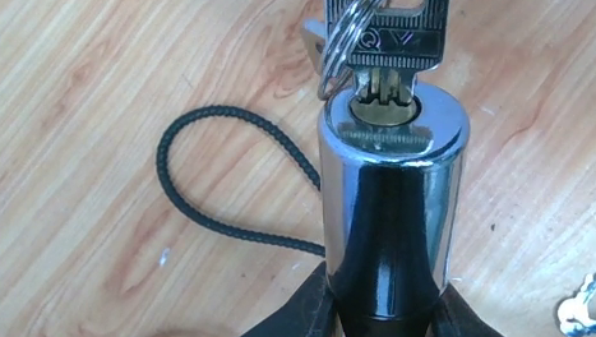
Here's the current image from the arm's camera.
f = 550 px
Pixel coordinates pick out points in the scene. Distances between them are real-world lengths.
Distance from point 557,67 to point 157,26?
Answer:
I get 20.7 cm.
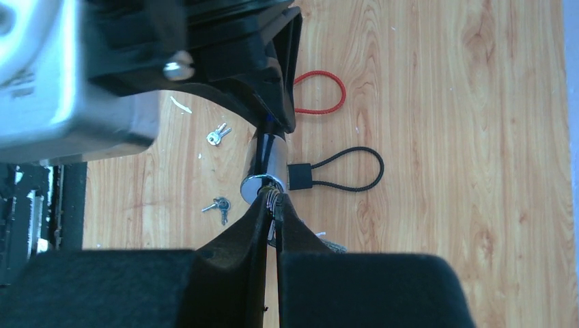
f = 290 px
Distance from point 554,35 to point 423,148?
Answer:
I get 30.0 cm.
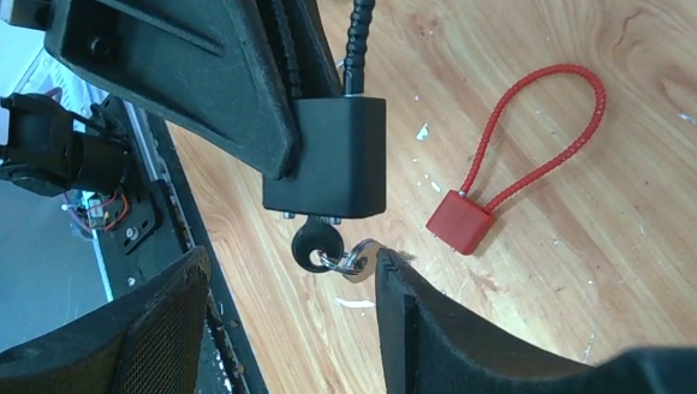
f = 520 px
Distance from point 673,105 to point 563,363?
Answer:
I get 28.9 cm.
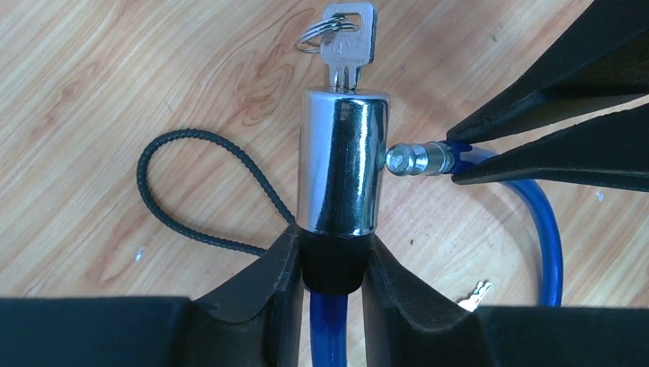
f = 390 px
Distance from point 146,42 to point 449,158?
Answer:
I get 19.2 cm.
